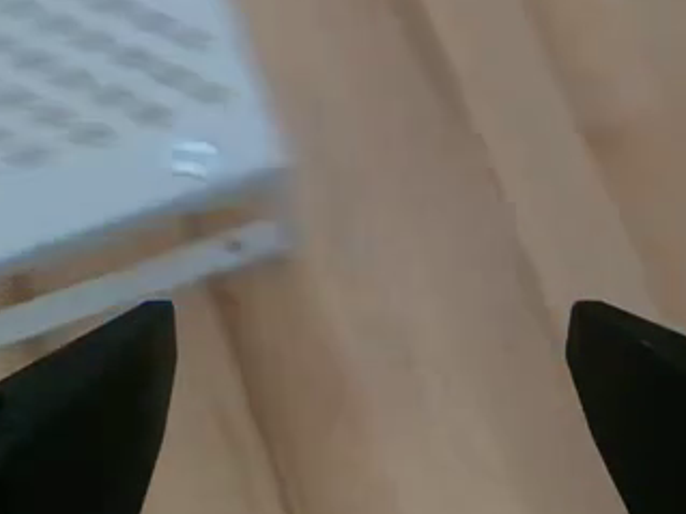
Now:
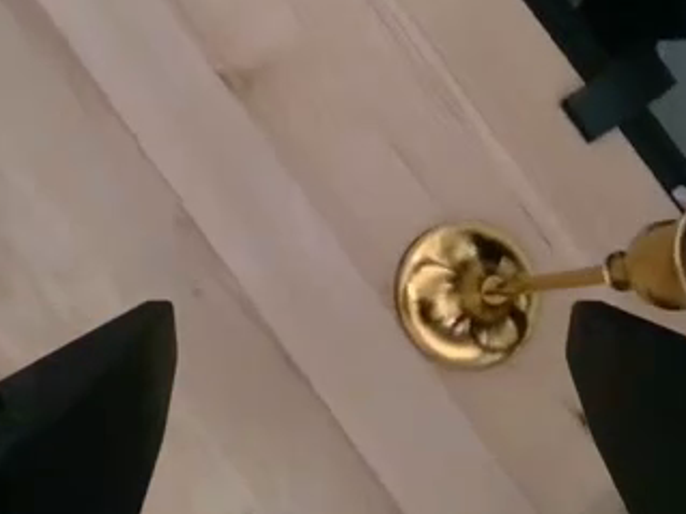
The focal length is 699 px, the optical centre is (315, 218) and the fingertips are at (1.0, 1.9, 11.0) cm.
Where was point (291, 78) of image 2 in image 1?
[646, 149]
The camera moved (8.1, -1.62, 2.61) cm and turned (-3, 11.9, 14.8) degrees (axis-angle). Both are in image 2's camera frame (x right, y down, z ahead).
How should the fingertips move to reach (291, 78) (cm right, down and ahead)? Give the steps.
Same point in image 1: (646, 149)
Lens distortion: small
Without the rotation = (646, 149) rotated by (3, -11.9, -14.8) degrees = (455, 58)
Parallax in x = 455 - 291 = 164 px
Pixels from centre = 455 - 315 = 140 px
Depth = (focal length × move right - pixels from centre × move ahead) / parallax = (699 × 8.1 - 140 × 2.61) / 164 = (5661.9 - 365.4) / 164 = 5296.5 / 164 = 32.3 cm
Right of the camera = (x - centre x) × depth / focal length = (291 - 315) × 32.3 / 699 = -1.1 cm
Down from the camera = (y - centre y) × depth / focal length = (78 - 218) × 32.3 / 699 = -6.5 cm
Offset = (right, down, depth) - fingertips = (-1.1, -6.5, 32.3) - (1.0, 1.9, 11.0) = (-2.1, -8.4, 21.3) cm
Between the fingers? no
